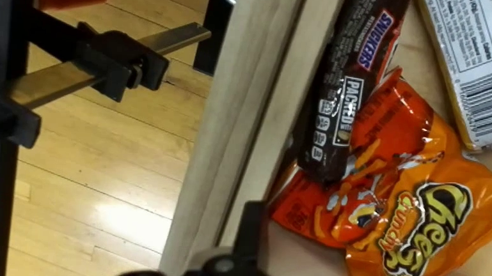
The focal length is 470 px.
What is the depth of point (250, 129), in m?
0.184
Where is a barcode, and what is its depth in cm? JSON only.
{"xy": [490, 101], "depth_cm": 24.3}
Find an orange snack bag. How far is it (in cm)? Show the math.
Location: (419, 205)
Endpoints: (346, 255), (458, 142)
Size in pixels = √((458 - 346)² + (255 - 142)²) = 159 px
True size ≈ 9.0 cm
Distance from the camera = focal length · true size / size in pixels = 470 · 9.0 / 159 = 26.6 cm
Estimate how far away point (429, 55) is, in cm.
25.8
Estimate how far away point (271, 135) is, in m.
0.200
